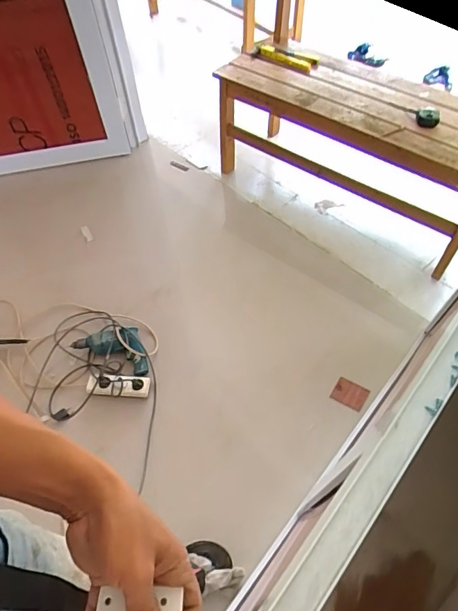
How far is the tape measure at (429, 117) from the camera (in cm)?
139.3
